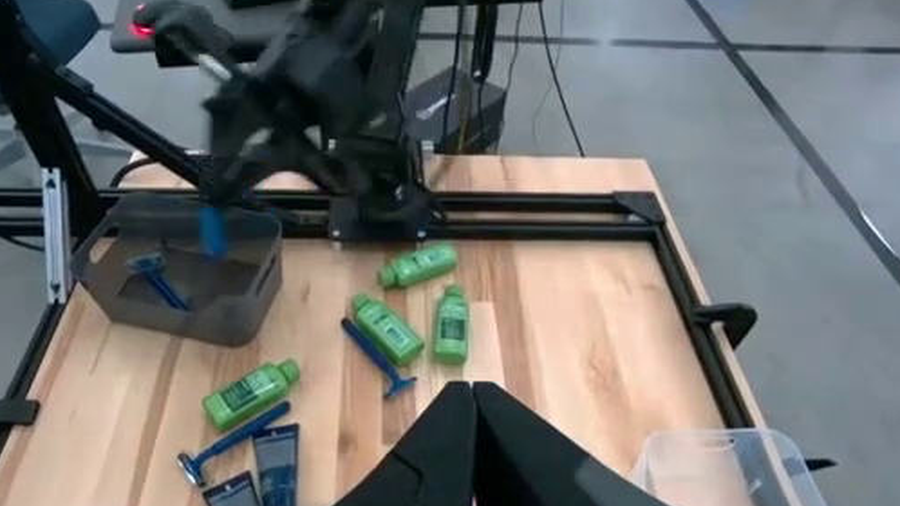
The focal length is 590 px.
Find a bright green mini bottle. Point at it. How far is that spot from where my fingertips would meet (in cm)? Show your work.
Where the fingertips would meet: at (473, 403), depth: about 10.9 cm
Bright green mini bottle: at (429, 262), depth: about 71.5 cm
Ahead = object depth - fingertip depth = 71.5 - 10.9 = 60.6 cm
Right of the fingertips: about 0.5 cm
Down from the fingertips: about -6.8 cm
Distance = sqrt(ahead^2 + right^2 + down^2) = sqrt(60.6^2 + 0.5^2 + (-6.8)^2) = 61.0 cm
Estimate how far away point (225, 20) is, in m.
1.00
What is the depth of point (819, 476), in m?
1.56
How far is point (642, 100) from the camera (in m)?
2.77
